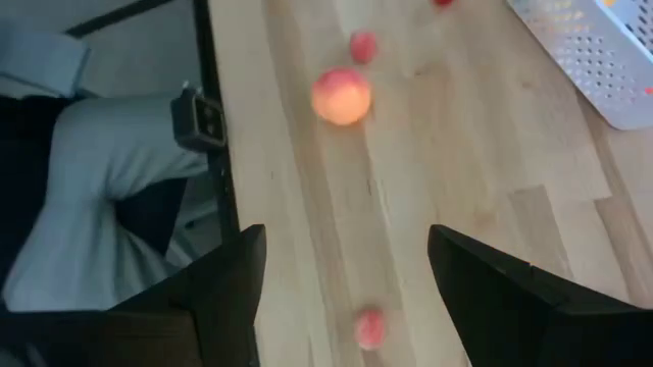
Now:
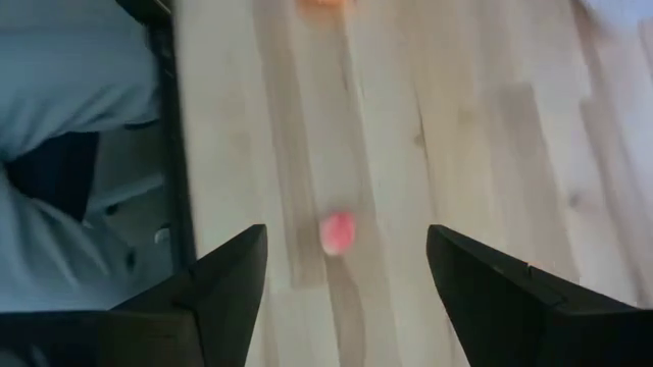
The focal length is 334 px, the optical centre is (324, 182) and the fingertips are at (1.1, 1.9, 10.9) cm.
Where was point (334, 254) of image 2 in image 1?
[368, 349]
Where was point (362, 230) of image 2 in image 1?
[392, 327]
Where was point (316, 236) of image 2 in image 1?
[353, 333]
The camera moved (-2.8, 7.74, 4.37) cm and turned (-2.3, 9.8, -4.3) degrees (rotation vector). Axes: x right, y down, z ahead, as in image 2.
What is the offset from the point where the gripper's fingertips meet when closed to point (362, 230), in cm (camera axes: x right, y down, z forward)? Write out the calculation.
Same point in image 1: (392, 327)
Lens distortion: small
With the camera's turn undone = (392, 327) rotated by (2.3, -9.8, 4.3) degrees = (323, 311)
Parallax in y = 311 - 230 = 81 px
Pixels from centre = 311 - 182 = 129 px
Depth = (focal length * move down - pixels from centre * move ahead) / parallax = (334 * 7.74 - 129 * 4.37) / 81 = (2585.16 - 563.73) / 81 = 2021.43 / 81 = 25.0 cm
Right of the camera = (x - centre x) * depth / focal length = (362 - 324) * 25.0 / 334 = 2.8 cm
Down from the camera = (y - centre y) * depth / focal length = (230 - 182) * 25.0 / 334 = 3.6 cm
Offset = (right, down, depth) - fingertips = (2.8, 3.6, 25.0) - (1.1, 1.9, 10.9) = (1.7, 1.7, 14.1) cm
Would closing now pinch that exact spot? no
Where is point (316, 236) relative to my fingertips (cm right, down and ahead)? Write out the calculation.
Same point in image 1: (353, 333)
Lens distortion: small
With the camera's turn undone = (353, 333) rotated by (2.3, -9.8, 4.3) degrees = (285, 317)
Parallax in y = 317 - 236 = 81 px
Pixels from centre = 317 - 182 = 135 px
Depth = (focal length * move down - pixels from centre * move ahead) / parallax = (334 * 7.74 - 135 * 4.37) / 81 = (2585.16 - 589.95) / 81 = 1995.21 / 81 = 24.6 cm
Right of the camera = (x - centre x) * depth / focal length = (316 - 324) * 24.6 / 334 = -0.6 cm
Down from the camera = (y - centre y) * depth / focal length = (236 - 182) * 24.6 / 334 = 4.0 cm
Offset = (right, down, depth) - fingertips = (-0.6, 4.0, 24.6) - (1.1, 1.9, 10.9) = (-1.7, 2.1, 13.7) cm
Would closing now pinch that exact spot? no
